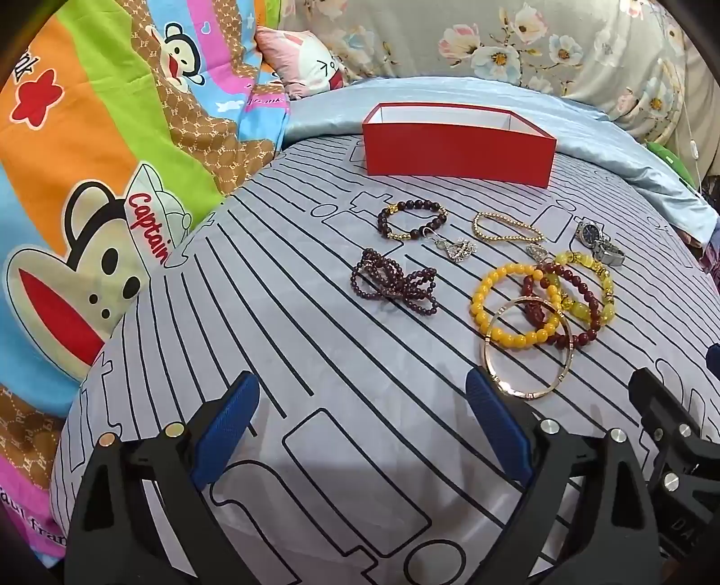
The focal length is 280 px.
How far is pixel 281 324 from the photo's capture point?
16.7 centimetres

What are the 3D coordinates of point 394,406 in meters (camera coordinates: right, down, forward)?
(0.017, 0.055, 0.125)

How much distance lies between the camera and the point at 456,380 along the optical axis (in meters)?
0.13

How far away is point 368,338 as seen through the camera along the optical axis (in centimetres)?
15.5

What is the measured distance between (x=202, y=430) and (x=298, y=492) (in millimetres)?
58

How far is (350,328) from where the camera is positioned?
6.31 inches

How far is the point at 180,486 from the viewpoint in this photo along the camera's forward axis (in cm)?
4.3

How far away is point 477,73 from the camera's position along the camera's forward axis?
81.5 cm

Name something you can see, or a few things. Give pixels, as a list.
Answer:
- opaque yellow bead bracelet [508, 307]
- rose-gold metal bangle [528, 348]
- red bead bracelet [564, 307]
- cartoon monkey blanket [89, 189]
- thin gold bead chain [506, 229]

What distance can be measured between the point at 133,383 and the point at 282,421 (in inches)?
4.79

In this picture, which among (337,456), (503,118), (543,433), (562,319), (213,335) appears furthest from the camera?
(503,118)

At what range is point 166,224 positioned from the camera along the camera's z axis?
0.24 m

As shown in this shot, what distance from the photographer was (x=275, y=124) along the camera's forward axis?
0.44 m

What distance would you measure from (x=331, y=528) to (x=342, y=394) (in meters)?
0.07

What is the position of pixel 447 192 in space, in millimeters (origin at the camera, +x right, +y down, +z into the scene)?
(89, -102, 260)

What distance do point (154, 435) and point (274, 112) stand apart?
22.89 inches

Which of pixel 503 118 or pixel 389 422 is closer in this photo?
pixel 389 422

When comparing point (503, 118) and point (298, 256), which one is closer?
point (298, 256)
